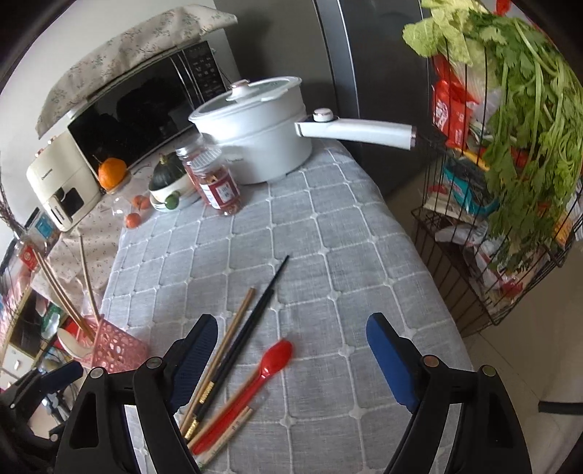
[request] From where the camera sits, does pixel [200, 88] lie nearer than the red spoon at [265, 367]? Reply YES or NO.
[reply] NO
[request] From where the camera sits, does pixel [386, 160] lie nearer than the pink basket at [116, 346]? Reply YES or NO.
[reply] NO
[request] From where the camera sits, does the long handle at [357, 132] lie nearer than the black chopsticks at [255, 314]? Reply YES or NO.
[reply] NO
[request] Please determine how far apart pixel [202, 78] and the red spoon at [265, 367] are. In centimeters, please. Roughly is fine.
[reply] 68 cm
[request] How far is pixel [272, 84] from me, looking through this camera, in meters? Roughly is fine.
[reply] 0.35 m
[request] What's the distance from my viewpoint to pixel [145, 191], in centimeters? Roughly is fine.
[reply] 48 cm
